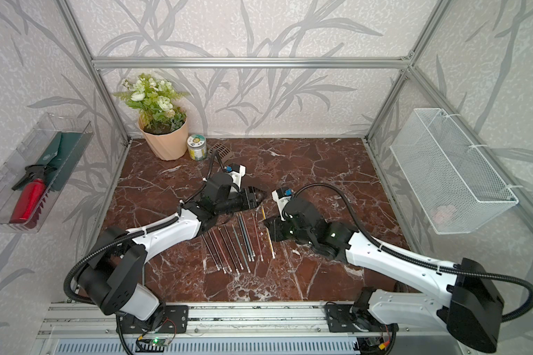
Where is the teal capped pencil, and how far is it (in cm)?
(237, 237), 91.1 cm
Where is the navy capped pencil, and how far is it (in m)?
(249, 258), 0.862 m
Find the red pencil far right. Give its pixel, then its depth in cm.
(255, 222), 94.8 cm
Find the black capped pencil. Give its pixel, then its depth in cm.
(229, 250), 88.0 cm
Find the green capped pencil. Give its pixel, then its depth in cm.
(242, 219), 95.3 cm
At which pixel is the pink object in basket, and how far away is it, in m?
(441, 216), 0.730 m
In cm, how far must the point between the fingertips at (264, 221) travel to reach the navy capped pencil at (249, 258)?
15.7
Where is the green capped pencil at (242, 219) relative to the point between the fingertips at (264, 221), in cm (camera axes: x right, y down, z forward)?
-6.7, 2.8, 15.0
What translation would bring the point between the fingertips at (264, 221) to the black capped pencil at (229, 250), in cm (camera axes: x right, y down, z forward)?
-11.2, 11.8, 7.7
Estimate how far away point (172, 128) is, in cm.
105.7
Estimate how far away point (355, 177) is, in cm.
108.3
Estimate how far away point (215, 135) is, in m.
1.26
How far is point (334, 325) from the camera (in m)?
0.74
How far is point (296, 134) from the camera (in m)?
1.28
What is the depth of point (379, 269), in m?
0.51
